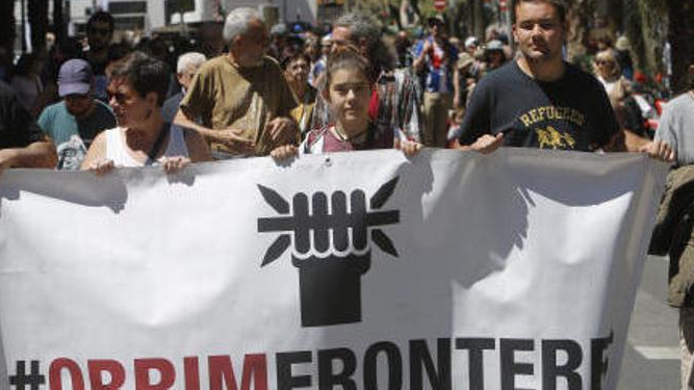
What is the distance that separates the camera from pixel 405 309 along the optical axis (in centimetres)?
654

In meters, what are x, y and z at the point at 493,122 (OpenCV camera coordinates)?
(0.55, -0.27, 7.06)

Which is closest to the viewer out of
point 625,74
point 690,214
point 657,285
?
point 690,214

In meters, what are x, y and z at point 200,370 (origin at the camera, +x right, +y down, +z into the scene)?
(-0.50, 0.60, 6.47)

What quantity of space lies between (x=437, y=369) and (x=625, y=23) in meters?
30.9

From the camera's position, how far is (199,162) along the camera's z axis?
6.66 metres

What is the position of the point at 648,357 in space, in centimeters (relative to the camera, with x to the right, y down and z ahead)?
(172, 93, 1083)

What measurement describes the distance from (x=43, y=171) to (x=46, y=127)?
3574mm

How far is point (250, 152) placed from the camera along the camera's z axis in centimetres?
950

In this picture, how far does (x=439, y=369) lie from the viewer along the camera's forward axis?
6535 mm

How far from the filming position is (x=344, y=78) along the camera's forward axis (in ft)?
22.3

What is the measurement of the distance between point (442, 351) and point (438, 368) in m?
0.06

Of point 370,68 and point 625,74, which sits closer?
point 370,68

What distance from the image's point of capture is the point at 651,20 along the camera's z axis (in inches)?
939

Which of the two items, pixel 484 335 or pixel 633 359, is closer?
pixel 484 335

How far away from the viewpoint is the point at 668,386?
9937 mm

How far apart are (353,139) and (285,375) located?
962 millimetres

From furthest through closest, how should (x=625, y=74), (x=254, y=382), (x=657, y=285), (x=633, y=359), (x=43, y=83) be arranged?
(x=625, y=74), (x=43, y=83), (x=657, y=285), (x=633, y=359), (x=254, y=382)

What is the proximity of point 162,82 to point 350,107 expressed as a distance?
0.68 meters

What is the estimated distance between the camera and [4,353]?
6.55 metres

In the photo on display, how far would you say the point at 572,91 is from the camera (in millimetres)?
7017

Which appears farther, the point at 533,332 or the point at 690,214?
the point at 690,214

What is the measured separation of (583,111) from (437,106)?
16.6 meters
